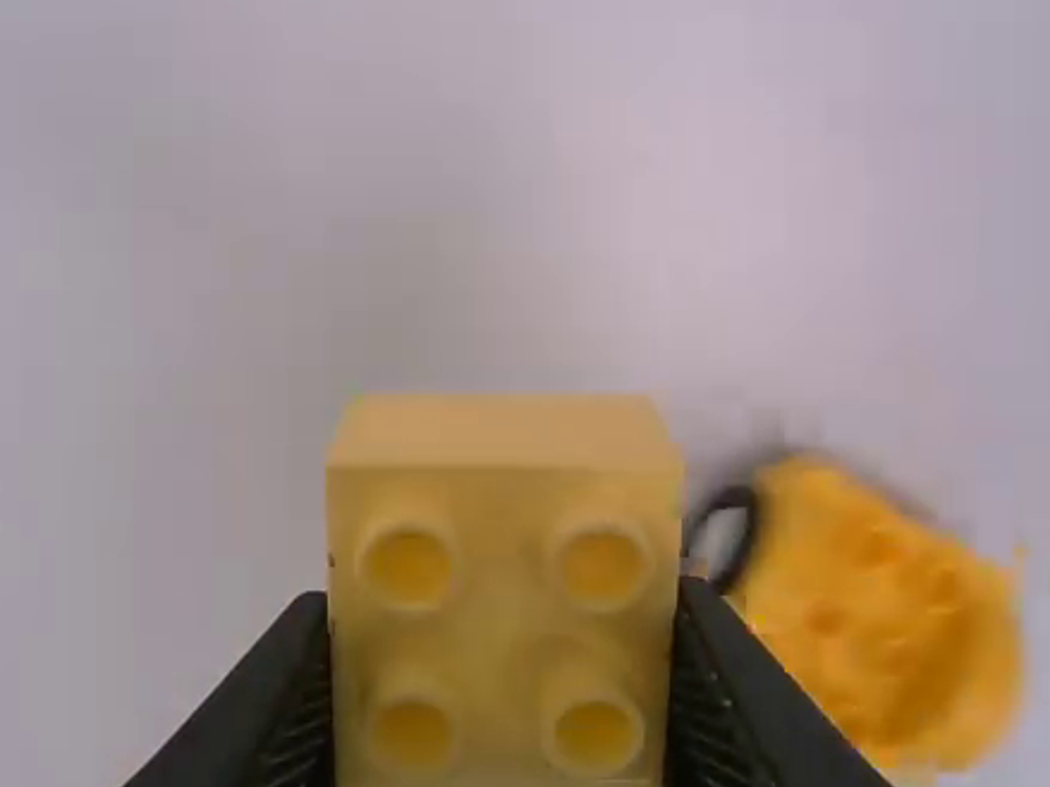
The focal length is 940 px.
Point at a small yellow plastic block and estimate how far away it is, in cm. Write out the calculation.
Position in the image: (503, 527)
Edge pixels: (330, 606), (674, 610)
Span in pixels = √((674 − 330)² + (610 − 606)²) = 344 px
Real span ≈ 3.3 cm
Distance = focal length × real span ÷ span in pixels = 940 × 3.3 ÷ 344 = 9.0 cm
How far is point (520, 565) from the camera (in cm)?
8.8
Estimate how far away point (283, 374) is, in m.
0.188
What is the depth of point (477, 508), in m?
0.088
